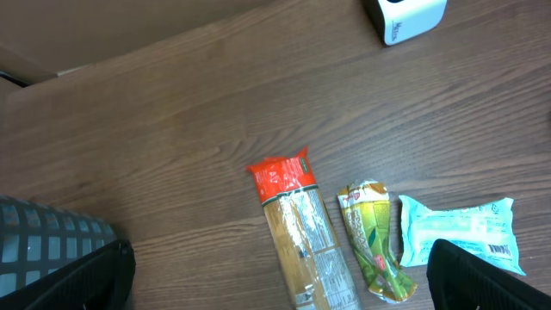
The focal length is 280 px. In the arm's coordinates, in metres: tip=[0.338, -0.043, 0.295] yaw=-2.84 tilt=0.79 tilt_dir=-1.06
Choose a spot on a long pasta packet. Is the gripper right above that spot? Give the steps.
Long pasta packet: at (316, 274)
Spot straight below the gripper: (320, 249)
Error right in the image ~ -0.007 m
Error up in the image ~ -0.029 m
Image right, in the arm's axes = (cos(yaw), sin(yaw)) = (cos(-2.84), sin(-2.84)) = (-0.955, -0.297)
Image up, in the arm's axes = (-sin(yaw), cos(yaw)) = (0.297, -0.955)
Move = error right * image right + error up * image up = -0.007 * (-0.955, -0.297) + (-0.029) * (0.297, -0.955) = (-0.002, 0.030) m
Target = tip + move = (0.338, -0.043) + (-0.002, 0.030) = (0.336, -0.013) m
Length of the move = sqrt((-0.002)**2 + 0.030**2) = 0.030 m
Lined up (within 0.02 m)? 0.030 >= 0.02, so no
